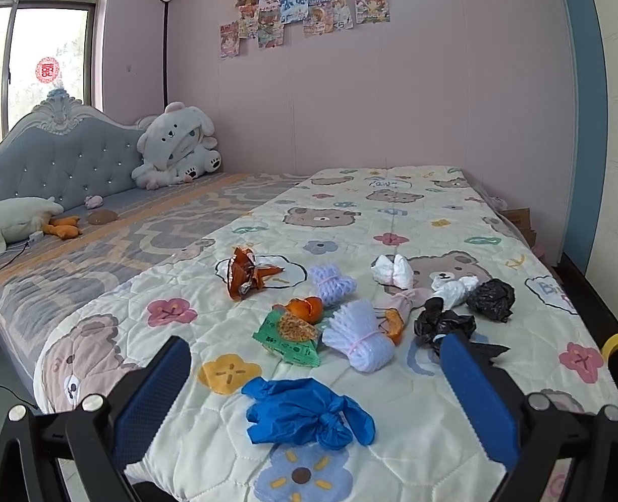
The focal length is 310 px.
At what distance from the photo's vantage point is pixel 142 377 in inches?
3.14

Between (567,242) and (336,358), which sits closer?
(336,358)

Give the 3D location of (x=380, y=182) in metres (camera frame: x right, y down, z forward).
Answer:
(0.348, -0.332, 1.460)

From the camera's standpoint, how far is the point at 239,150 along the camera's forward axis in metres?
2.135

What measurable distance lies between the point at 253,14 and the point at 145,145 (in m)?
1.192

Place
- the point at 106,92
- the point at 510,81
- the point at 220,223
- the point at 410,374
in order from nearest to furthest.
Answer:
the point at 410,374 < the point at 220,223 < the point at 510,81 < the point at 106,92

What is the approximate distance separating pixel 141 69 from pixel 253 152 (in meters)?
1.222

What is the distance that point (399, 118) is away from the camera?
1661mm

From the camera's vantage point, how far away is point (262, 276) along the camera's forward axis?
563mm

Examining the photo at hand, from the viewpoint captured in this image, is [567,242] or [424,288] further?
[567,242]

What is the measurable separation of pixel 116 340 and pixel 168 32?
2.724 metres

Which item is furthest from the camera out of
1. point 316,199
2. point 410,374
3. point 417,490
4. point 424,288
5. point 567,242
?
point 567,242

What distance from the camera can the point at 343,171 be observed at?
178.2 cm

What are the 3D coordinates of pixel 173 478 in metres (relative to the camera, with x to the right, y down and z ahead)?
(-0.118, 0.196, 0.195)

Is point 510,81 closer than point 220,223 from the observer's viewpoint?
No

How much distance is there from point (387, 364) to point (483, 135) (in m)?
1.684

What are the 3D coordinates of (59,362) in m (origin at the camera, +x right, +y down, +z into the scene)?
(-0.357, 0.159, 0.314)

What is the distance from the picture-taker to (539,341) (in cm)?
32.3

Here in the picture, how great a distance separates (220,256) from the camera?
0.677 metres

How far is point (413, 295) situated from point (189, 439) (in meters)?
0.356

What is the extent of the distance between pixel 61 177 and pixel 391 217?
71.58 inches

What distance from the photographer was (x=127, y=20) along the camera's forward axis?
158.5 cm

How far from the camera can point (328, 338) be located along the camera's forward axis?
0.340 m
